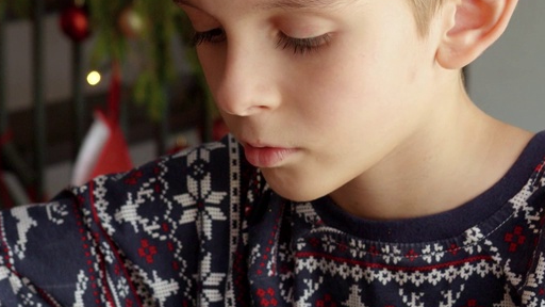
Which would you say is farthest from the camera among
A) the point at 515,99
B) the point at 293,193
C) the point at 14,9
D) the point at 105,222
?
the point at 14,9

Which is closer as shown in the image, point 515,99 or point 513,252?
point 513,252

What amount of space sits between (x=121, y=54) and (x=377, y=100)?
1.66 metres

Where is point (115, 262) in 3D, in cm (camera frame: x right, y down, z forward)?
(-14, 10, 114)

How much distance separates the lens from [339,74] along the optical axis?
0.87m

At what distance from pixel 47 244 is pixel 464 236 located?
1.22ft

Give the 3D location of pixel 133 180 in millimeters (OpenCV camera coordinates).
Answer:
(-127, 25, 1156)

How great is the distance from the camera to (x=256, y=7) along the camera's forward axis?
0.85 meters

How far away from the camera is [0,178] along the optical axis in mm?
2795

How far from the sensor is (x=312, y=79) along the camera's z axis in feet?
2.84

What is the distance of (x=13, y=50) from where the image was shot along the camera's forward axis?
3.97 m

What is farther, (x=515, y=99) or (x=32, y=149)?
(x=32, y=149)

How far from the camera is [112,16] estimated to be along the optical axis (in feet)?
8.08

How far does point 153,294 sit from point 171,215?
0.07 metres

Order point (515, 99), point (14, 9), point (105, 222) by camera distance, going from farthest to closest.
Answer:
point (14, 9) → point (515, 99) → point (105, 222)

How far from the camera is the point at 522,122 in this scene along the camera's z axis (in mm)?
2103

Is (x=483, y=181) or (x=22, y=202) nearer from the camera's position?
(x=483, y=181)

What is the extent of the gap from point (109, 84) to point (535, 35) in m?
1.59

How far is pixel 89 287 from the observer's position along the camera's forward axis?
3.72 feet

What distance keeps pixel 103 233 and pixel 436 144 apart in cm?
31

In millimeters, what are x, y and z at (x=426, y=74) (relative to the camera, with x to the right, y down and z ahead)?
(115, -59, 954)

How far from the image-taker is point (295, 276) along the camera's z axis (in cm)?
107

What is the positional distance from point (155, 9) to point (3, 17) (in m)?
0.61
